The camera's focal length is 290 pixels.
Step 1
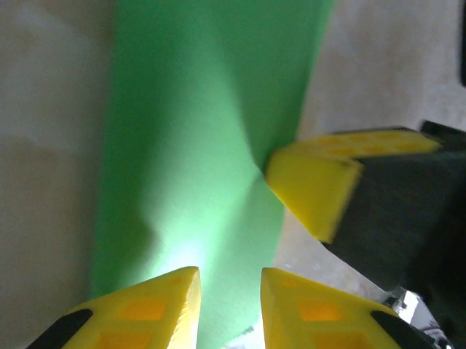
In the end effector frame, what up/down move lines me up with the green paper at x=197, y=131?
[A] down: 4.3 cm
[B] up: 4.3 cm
B
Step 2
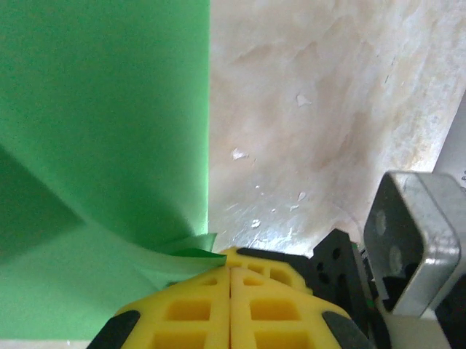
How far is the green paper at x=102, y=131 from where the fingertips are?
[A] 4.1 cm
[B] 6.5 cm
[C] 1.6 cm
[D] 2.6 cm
B
